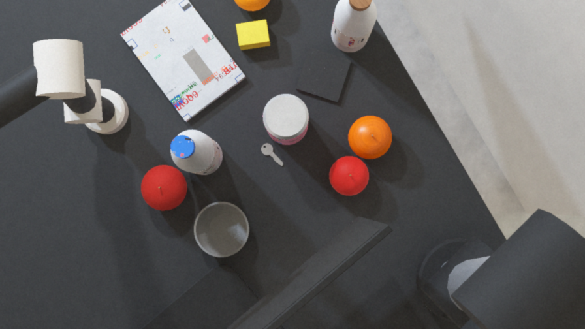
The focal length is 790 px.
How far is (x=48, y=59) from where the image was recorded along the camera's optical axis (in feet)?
2.756

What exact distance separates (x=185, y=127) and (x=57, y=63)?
0.435 meters

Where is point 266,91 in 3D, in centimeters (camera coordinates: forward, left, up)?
(126.6, 4.2, 11.7)

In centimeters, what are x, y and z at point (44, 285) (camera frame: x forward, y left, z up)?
(125.6, 39.3, -19.1)

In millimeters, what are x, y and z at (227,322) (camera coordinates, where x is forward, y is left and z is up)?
(1241, 101, -246)

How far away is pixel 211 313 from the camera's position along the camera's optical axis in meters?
1.242

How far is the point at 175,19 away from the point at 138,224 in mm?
330

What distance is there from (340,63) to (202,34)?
224mm

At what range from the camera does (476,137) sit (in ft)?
7.121

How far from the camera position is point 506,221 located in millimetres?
2160

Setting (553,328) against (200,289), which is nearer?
(553,328)

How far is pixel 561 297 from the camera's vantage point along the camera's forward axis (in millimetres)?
636

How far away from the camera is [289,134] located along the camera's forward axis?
1140 mm

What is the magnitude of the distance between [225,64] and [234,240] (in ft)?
0.913

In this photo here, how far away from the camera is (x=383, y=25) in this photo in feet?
7.173

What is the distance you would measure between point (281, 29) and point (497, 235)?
0.474 meters

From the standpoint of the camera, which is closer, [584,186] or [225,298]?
[225,298]

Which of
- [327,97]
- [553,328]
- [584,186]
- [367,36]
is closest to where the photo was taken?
[553,328]

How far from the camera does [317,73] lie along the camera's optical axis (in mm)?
1258

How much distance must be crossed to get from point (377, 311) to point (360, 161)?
24.0 cm

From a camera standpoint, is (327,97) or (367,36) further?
(327,97)

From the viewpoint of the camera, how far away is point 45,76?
840mm

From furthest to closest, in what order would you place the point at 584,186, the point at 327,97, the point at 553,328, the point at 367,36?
the point at 584,186
the point at 327,97
the point at 367,36
the point at 553,328
